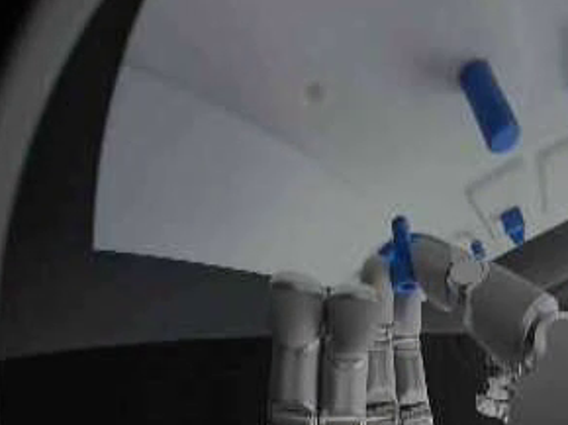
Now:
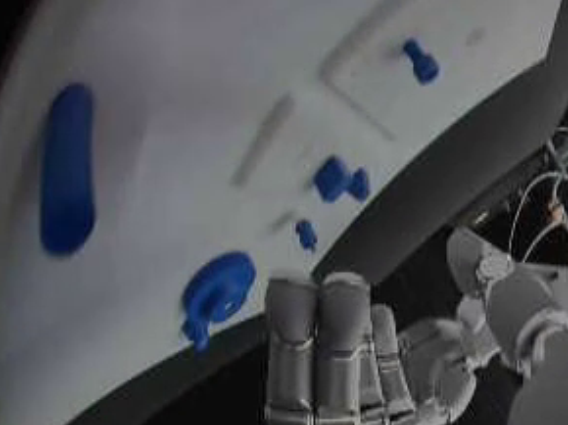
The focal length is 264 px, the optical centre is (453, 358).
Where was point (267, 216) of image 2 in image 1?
[459, 223]
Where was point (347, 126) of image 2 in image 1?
[531, 189]
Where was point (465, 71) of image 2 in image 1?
out of view
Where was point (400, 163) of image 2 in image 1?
[537, 230]
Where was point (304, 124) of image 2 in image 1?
[516, 176]
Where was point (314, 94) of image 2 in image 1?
[530, 161]
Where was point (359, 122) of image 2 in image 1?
[537, 190]
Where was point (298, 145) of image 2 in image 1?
[505, 187]
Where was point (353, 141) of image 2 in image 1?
[527, 201]
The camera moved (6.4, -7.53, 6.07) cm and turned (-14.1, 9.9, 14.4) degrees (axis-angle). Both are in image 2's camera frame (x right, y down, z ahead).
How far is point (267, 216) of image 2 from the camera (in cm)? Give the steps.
Same point in image 1: (459, 223)
Lens distortion: too large to triangulate
Depth ≈ 14.8 cm
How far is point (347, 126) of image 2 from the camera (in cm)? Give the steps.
Same point in image 1: (531, 189)
Lens distortion: too large to triangulate
Depth ≈ 13.5 cm
